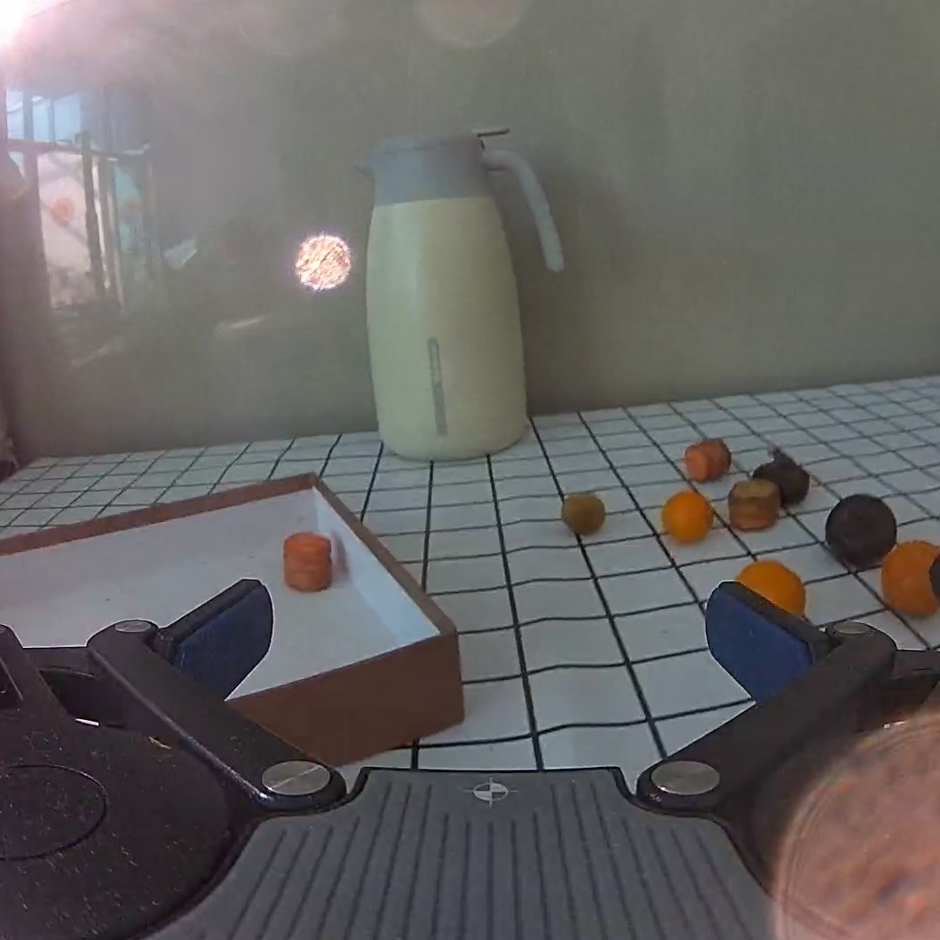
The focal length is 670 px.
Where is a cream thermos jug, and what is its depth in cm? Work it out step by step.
Location: (445, 320)
Edges: (460, 134), (471, 456)
Span in pixels = √((471 − 460)² + (456 − 134)²) = 322 px
Physical span ≈ 26.7 cm
Depth = focal length × physical span / span in pixels = 670 × 26.7 / 322 = 55.6 cm
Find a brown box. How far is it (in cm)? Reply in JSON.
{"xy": [360, 673], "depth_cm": 22.5}
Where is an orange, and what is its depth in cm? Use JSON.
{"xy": [908, 592], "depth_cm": 26.8}
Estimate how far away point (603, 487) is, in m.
0.481
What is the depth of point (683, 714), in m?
0.245
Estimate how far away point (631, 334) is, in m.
0.678
